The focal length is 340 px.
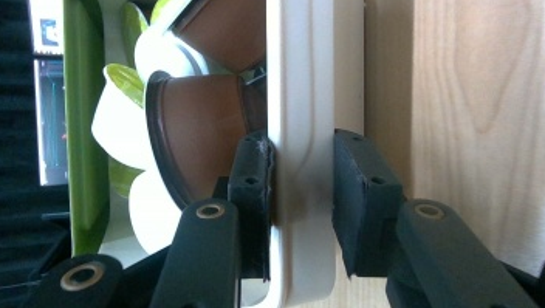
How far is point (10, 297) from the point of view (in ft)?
6.04

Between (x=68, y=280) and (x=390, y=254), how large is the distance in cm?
6.5

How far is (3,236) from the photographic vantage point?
1789mm

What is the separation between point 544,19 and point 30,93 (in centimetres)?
213.7

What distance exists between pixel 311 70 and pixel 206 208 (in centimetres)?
4.7

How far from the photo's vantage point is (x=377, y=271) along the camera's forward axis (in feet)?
0.26

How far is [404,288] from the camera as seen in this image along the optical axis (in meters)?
0.07

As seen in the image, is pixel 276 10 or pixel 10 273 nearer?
pixel 276 10

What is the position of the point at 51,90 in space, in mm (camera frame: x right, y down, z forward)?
(-1115, -321, 1673)

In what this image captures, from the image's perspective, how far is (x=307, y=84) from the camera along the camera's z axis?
3.60 inches

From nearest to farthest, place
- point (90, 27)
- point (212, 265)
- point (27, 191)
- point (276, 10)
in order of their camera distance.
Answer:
point (212, 265) → point (276, 10) → point (90, 27) → point (27, 191)

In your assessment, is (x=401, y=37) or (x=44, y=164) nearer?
(x=401, y=37)

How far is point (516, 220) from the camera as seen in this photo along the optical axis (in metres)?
0.09

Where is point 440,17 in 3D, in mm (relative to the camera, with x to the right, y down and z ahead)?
(57, -47, 114)

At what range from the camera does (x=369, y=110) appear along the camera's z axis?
0.494 ft

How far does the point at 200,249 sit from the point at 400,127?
0.10m

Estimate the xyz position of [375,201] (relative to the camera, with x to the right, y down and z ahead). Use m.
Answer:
(0.022, 0.010, 0.073)

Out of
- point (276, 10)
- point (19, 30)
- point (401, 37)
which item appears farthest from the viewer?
point (19, 30)

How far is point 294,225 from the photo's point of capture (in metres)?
0.09

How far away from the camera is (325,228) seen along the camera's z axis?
95 millimetres

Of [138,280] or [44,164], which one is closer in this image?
[138,280]

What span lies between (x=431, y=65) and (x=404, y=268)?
77mm
